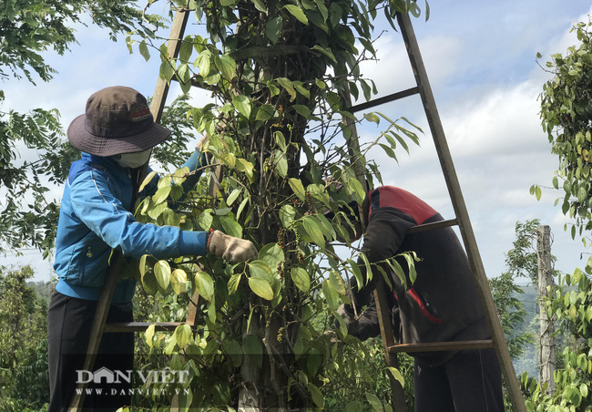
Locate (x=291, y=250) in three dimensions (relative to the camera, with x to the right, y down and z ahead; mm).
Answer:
(-13, 138, 1882)

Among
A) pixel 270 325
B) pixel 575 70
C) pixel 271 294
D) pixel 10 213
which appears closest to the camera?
pixel 271 294

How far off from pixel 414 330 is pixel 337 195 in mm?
856

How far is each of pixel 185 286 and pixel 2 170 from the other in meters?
4.71

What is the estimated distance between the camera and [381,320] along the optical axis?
2.57m

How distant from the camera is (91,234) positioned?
6.94 ft

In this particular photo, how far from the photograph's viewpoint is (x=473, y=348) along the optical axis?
244 cm

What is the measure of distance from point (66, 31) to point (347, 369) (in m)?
6.90

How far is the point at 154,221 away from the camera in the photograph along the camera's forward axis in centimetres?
203

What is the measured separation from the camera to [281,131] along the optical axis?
2117mm

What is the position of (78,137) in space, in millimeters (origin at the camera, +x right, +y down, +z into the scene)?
(-779, -246, 2156)

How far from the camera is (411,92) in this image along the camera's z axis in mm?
2482

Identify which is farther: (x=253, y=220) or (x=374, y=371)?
(x=374, y=371)

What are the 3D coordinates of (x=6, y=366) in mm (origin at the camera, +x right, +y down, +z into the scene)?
(-2092, 1163, 4352)

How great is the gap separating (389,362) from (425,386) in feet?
1.18

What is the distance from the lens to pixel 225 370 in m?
2.04

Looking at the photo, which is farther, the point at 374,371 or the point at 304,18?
the point at 374,371

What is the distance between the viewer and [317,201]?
1966 millimetres

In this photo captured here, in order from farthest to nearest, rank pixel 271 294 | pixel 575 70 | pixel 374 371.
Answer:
1. pixel 575 70
2. pixel 374 371
3. pixel 271 294

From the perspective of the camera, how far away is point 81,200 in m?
2.00

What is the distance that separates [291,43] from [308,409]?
49.8 inches

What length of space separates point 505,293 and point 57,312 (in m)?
10.4

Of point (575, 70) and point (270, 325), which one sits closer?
point (270, 325)
